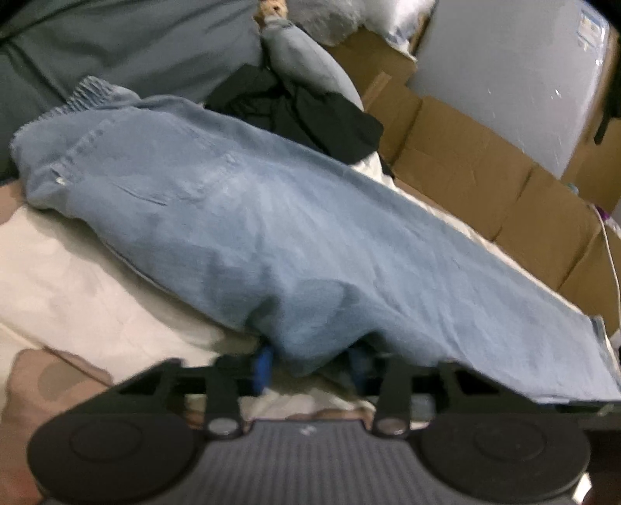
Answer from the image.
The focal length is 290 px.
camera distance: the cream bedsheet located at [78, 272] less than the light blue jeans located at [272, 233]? yep
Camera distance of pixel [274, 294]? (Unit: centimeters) 13.4 cm from the camera.
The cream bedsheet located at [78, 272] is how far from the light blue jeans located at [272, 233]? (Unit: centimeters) I'd say 14.5 cm.
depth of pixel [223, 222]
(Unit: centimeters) About 19.5 cm from the camera.
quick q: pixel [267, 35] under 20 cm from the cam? nope
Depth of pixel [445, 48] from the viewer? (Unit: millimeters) It's about 384 mm away.
